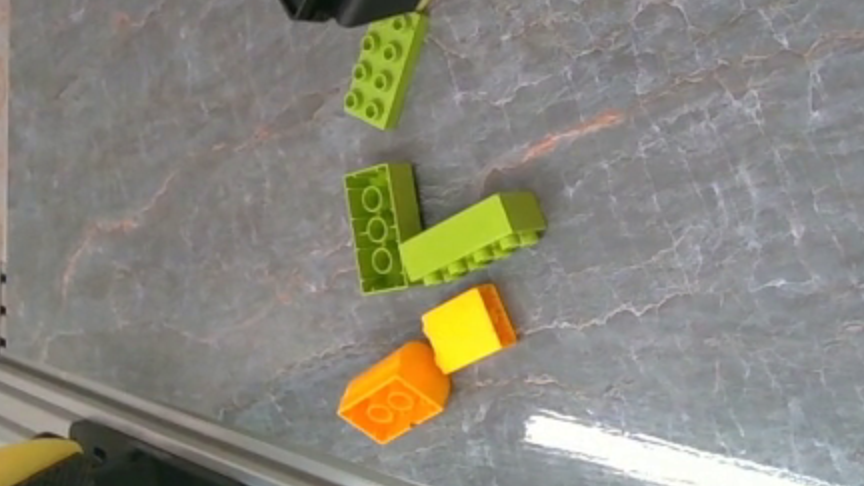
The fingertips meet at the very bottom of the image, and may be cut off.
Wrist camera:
claw tip to the lime-green brick near (381,193) distance	31.3 centimeters
tool tip to the rectangular orange plastic brick near (395,397) along axis	23.4 centimeters
claw tip to the green brick near (505,223) distance	25.2 centimeters
